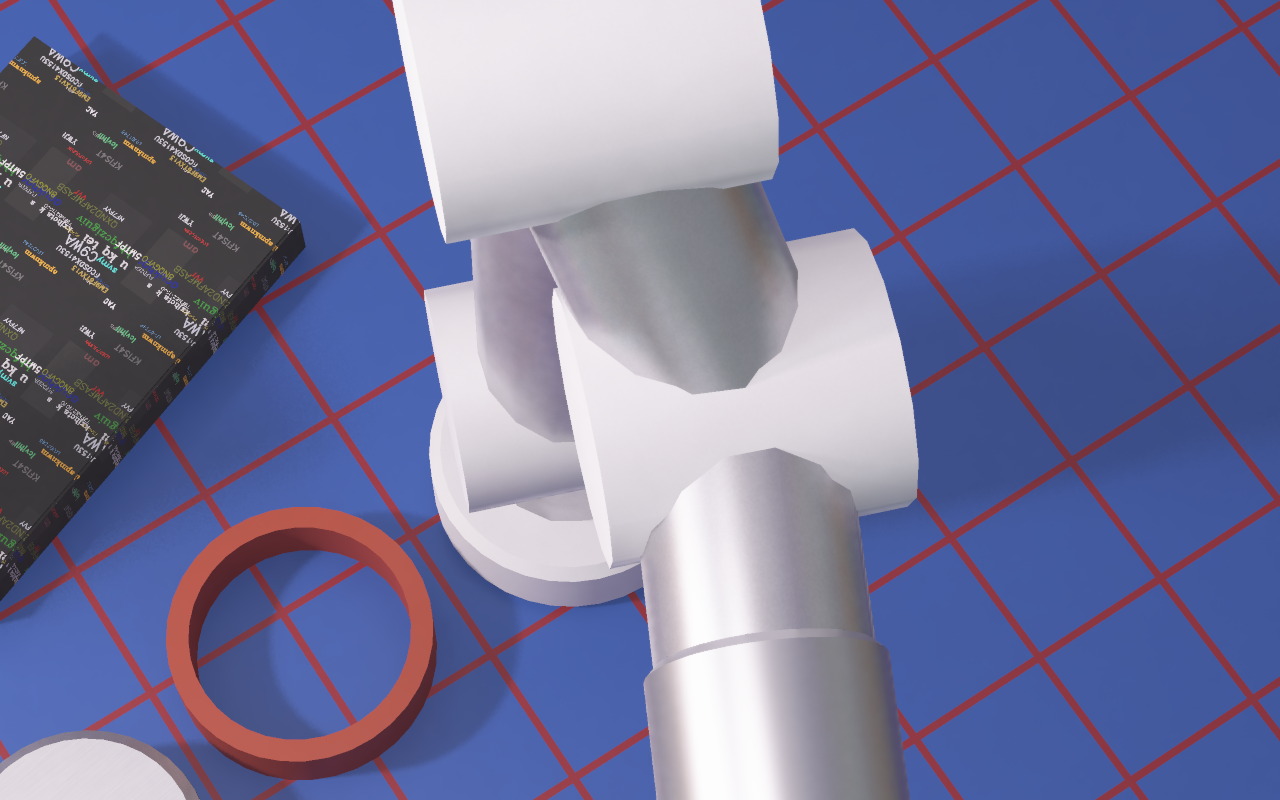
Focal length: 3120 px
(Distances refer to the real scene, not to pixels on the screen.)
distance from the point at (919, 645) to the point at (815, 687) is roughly 33.6 cm
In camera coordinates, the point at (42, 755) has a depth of 103.7 cm.
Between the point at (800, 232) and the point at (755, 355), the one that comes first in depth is the point at (755, 355).
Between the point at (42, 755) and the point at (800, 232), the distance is 33.4 cm.
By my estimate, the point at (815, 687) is 75.9 cm from the camera.
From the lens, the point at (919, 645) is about 109.0 cm away.
